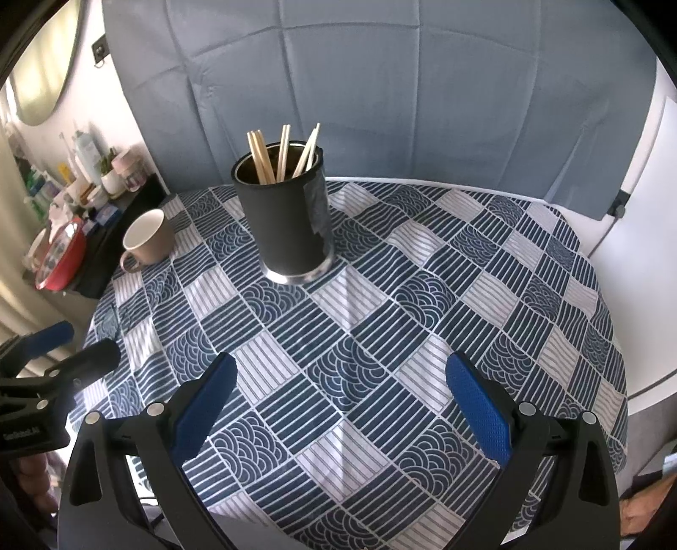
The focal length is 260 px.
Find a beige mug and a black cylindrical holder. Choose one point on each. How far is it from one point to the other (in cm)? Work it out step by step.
Beige mug: pixel (156, 241), depth ≈ 36.9 cm
Black cylindrical holder: pixel (287, 214), depth ≈ 27.3 cm
Difference across the image ≈ 26.2 cm
Depth difference = 36.9 − 27.3 = 9.6 cm
Straight-line distance = √(difference across the image² + depth difference²) = √(26.2² + 9.6²) = 27.9 cm
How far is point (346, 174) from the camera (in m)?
0.491
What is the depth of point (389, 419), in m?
0.255
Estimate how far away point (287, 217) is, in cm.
27.5
